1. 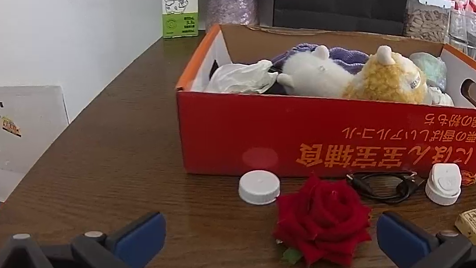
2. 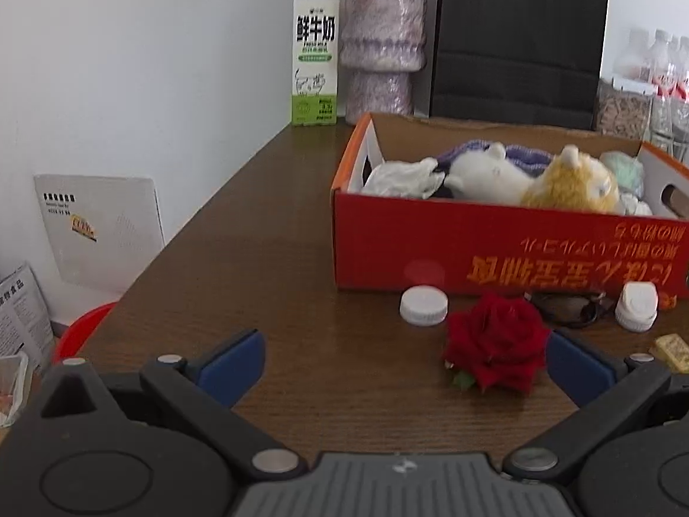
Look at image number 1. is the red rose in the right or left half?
Right.
